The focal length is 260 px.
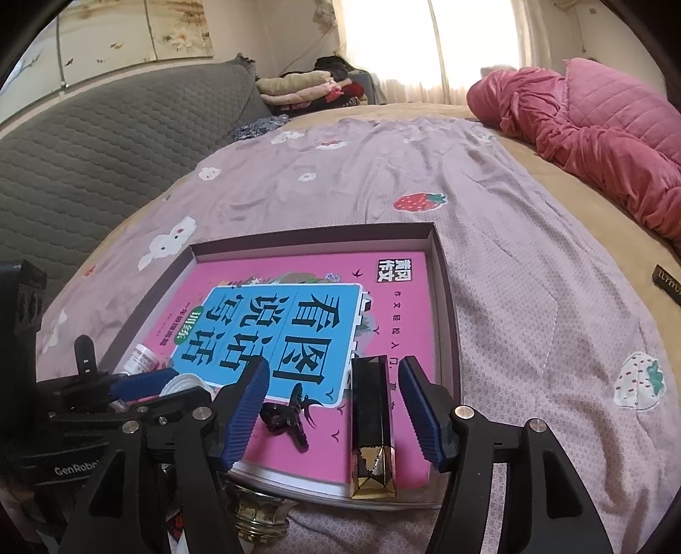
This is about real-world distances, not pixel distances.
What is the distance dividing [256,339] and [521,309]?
22.2cm

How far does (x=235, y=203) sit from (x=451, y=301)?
0.440 meters

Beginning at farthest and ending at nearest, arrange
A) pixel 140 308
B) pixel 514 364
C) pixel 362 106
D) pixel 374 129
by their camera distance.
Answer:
pixel 362 106, pixel 374 129, pixel 140 308, pixel 514 364

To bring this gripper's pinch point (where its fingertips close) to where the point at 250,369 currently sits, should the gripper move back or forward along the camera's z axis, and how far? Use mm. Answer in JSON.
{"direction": "back", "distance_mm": 24}

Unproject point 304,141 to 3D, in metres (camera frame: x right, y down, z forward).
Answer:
(-0.092, -0.439, 0.676)

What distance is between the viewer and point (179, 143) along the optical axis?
0.833 meters

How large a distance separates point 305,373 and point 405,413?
0.240ft

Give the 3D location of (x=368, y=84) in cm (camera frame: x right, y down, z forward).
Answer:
(30.1, -194.2, 188.2)

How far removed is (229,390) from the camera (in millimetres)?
89

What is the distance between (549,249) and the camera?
0.711ft

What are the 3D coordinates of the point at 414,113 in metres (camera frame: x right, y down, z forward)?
(0.350, -0.795, 0.936)

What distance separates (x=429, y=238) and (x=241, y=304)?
0.629ft

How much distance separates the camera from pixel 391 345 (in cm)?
17.9

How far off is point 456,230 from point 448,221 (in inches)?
0.90

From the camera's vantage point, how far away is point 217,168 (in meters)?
0.672

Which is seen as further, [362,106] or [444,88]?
[444,88]

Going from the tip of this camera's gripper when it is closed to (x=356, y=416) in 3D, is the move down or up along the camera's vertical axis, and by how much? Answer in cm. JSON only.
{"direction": "down", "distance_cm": 2.8}

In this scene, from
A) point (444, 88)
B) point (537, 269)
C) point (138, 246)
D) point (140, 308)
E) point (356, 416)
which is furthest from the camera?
point (444, 88)

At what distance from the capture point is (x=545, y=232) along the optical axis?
239 mm

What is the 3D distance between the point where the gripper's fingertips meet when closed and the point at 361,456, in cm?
4.9

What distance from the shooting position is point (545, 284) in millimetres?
189

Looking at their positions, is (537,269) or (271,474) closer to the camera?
(271,474)

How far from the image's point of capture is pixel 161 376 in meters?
0.161

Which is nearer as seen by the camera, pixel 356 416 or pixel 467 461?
pixel 467 461

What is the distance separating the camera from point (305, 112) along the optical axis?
58.79 inches

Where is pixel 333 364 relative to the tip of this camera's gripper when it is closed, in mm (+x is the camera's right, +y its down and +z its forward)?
(-3, 14, 49)

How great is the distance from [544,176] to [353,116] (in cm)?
98.8
